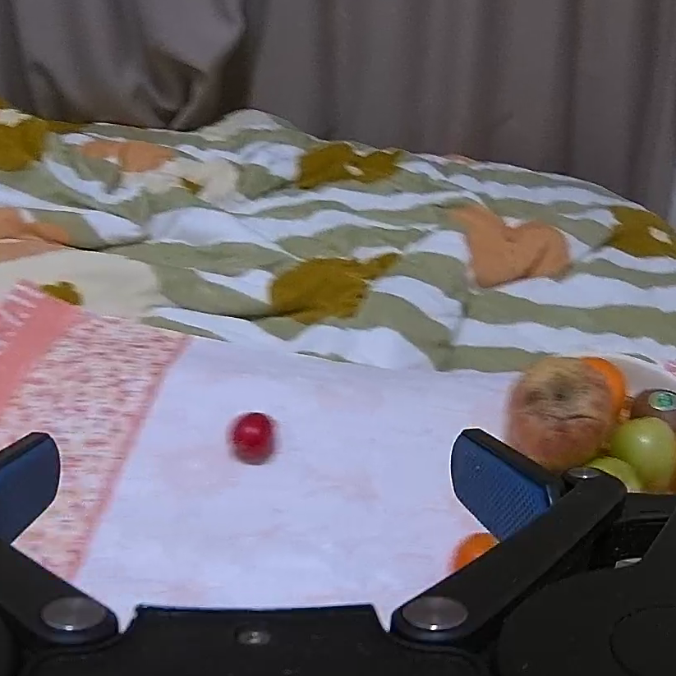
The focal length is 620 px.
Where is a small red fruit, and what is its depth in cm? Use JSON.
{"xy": [254, 436], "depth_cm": 40.2}
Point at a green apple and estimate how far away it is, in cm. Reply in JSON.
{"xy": [646, 449], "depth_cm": 33.4}
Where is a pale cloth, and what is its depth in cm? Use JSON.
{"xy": [319, 514], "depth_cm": 36.9}
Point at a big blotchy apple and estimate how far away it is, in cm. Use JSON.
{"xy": [561, 411], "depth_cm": 32.8}
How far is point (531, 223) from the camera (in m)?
1.02
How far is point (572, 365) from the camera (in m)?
0.35
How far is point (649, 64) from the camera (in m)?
1.20
